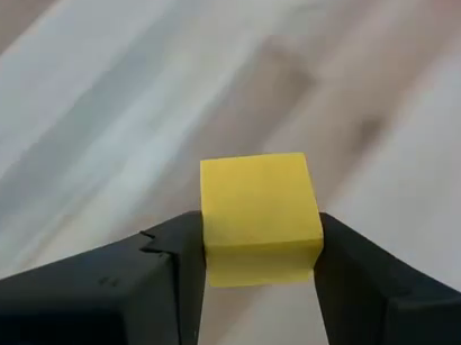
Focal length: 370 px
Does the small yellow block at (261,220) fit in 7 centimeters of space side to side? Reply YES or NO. YES
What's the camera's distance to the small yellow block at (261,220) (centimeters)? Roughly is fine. 10
